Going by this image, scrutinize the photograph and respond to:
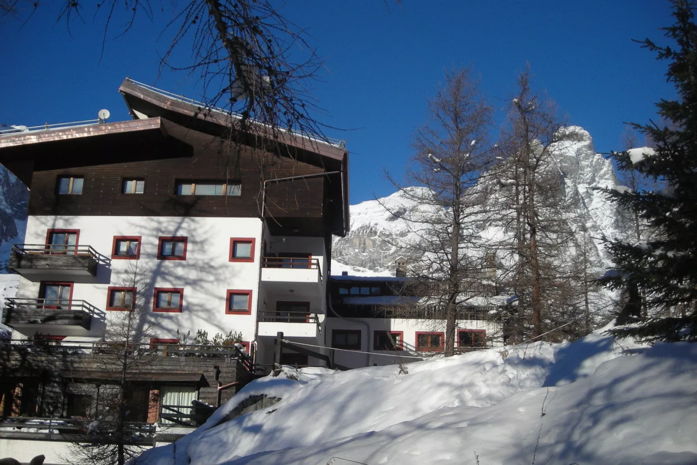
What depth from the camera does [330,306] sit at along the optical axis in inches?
1465

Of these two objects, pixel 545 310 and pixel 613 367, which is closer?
pixel 613 367

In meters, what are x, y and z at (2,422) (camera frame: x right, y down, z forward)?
(-12.85, 7.04, 23.88)

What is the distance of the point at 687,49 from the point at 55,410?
86.3 ft

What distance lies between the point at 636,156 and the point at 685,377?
416 cm

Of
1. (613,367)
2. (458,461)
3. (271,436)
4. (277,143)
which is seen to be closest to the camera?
(277,143)

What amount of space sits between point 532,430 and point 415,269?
18.1 meters

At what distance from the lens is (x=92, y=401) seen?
1017 inches

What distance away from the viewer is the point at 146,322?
96.8 feet

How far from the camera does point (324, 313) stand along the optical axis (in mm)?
33938

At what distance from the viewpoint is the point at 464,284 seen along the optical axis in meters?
23.4

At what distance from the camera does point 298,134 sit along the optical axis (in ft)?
16.1

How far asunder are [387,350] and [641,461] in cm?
3024

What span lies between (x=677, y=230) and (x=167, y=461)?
8.93 metres

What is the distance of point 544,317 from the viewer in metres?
22.3

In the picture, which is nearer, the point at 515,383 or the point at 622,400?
the point at 622,400

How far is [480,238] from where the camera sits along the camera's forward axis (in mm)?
24500

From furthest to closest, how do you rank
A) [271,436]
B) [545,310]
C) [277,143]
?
[545,310], [271,436], [277,143]

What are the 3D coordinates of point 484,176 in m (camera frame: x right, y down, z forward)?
(5.29, -2.17, 25.05)

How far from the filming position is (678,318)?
864 centimetres

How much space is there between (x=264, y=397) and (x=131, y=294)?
1602cm

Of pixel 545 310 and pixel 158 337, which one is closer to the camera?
pixel 545 310

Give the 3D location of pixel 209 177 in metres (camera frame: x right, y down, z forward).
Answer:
(-6.68, -2.64, 30.94)
